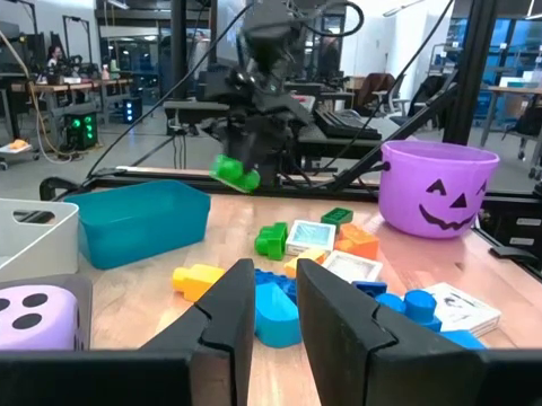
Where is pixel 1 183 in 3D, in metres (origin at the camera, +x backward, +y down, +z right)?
(-3.244, -0.190, -2.560)

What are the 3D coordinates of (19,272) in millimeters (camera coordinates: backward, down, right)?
(-314, 64, -230)

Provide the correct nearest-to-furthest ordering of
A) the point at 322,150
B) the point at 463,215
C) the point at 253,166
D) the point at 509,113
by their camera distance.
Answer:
the point at 253,166 → the point at 463,215 → the point at 322,150 → the point at 509,113

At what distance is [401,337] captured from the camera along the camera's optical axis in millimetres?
63

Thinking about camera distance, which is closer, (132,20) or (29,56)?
(29,56)

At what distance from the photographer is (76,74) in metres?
4.500

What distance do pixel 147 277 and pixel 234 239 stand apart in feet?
0.524

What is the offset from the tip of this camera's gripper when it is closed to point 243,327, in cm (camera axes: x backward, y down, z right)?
(3.9, 0.4, -0.6)

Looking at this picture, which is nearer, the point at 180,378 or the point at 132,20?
the point at 180,378

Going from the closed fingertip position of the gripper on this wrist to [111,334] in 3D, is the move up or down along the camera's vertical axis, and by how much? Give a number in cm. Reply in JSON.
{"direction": "down", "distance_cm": 10.8}

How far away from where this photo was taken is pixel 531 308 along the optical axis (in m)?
0.441

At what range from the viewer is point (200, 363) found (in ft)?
0.120

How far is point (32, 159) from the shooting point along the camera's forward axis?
401.2 cm

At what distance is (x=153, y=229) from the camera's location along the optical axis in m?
0.476

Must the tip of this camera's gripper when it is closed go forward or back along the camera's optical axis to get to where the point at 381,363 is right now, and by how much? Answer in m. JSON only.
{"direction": "back", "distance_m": 0.053}

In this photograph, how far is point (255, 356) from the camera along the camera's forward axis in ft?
1.092

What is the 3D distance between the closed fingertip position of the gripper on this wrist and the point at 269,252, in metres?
0.400

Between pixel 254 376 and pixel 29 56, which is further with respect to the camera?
pixel 29 56

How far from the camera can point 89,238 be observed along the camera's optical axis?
42.6cm

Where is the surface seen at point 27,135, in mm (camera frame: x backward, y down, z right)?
(-4351, -853, -3075)

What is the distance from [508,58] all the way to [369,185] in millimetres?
4897

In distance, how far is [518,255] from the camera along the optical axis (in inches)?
21.88

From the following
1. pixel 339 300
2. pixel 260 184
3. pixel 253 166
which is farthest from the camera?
pixel 260 184

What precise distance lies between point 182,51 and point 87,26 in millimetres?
4420

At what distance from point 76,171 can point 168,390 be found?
4.127 meters

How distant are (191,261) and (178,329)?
17.23 inches

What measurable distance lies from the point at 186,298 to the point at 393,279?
0.863 feet
